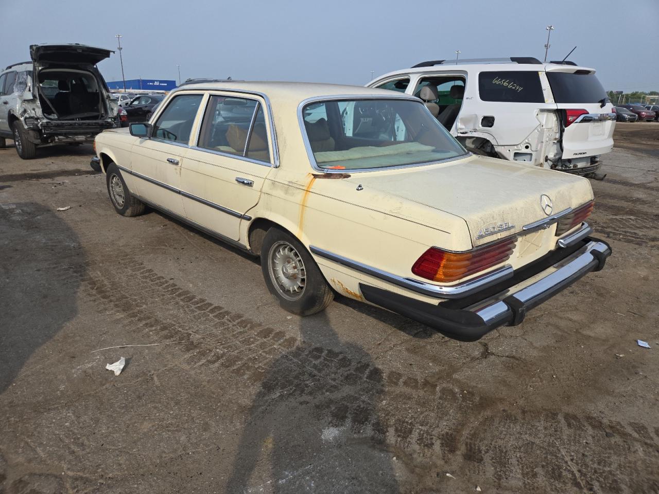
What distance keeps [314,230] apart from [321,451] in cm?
139

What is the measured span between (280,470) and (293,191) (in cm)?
179

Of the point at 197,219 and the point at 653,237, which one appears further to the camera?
the point at 653,237

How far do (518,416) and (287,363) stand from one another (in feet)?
4.75

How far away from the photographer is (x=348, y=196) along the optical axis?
9.62 feet

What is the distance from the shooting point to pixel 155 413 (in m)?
2.63

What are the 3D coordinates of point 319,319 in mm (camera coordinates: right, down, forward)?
(-79, 574, 3676)

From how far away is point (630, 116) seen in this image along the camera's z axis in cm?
3262

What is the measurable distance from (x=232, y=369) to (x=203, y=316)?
2.66 ft

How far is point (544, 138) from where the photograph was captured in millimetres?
6273

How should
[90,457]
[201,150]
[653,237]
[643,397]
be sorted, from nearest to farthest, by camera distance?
[90,457] < [643,397] < [201,150] < [653,237]

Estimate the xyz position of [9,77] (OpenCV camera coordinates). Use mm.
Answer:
(-7407, -3927, 10797)

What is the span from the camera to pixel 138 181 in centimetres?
533

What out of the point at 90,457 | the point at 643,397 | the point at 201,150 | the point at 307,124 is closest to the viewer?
the point at 90,457

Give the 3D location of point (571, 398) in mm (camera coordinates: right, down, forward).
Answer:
(1464, 916, 2818)

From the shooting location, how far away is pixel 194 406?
269 centimetres

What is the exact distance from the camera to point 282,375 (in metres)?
2.98

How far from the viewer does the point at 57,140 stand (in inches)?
407

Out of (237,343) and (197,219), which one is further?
(197,219)

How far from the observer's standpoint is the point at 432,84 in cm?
779

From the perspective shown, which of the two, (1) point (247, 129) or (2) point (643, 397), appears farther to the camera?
(1) point (247, 129)

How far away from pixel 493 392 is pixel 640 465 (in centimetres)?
79

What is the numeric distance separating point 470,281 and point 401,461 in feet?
3.41
